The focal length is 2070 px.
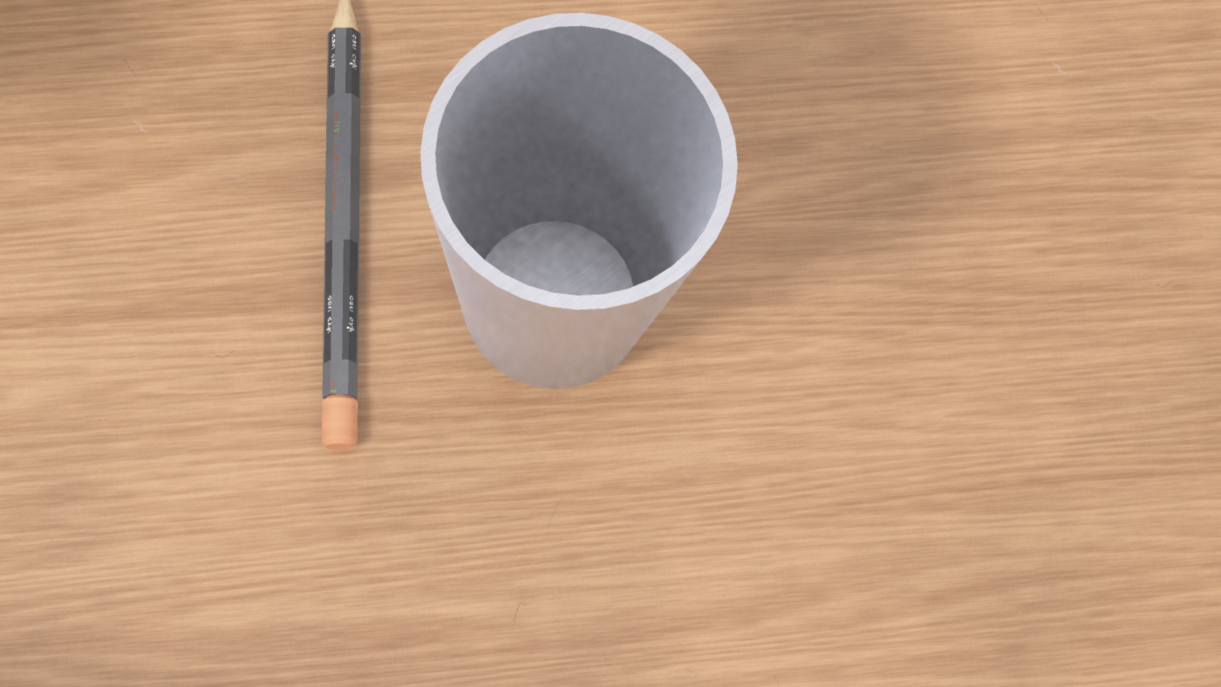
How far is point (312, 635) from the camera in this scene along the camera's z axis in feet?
1.61

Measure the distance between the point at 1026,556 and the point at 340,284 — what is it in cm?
18.2

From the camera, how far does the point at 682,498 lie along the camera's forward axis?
1.668 feet

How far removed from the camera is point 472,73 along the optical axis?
43.2cm

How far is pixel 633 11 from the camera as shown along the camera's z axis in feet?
1.78

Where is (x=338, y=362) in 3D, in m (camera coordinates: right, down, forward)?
(-0.066, 0.005, 0.503)

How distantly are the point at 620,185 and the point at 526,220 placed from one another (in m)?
0.04

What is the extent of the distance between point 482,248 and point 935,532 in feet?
0.43

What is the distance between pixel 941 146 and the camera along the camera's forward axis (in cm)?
54.0

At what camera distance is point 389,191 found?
0.53m

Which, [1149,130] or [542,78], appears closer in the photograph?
[542,78]

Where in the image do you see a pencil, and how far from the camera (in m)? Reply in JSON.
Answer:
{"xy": [342, 233], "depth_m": 0.512}

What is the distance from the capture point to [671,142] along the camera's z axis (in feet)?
1.50

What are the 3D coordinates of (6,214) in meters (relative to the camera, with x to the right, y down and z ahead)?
(-0.150, -0.032, 0.515)

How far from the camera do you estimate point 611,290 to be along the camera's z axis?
1.699 ft

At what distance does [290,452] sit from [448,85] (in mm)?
119

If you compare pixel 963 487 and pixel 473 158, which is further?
pixel 963 487

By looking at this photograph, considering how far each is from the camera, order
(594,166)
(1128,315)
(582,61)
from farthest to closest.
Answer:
(1128,315), (594,166), (582,61)
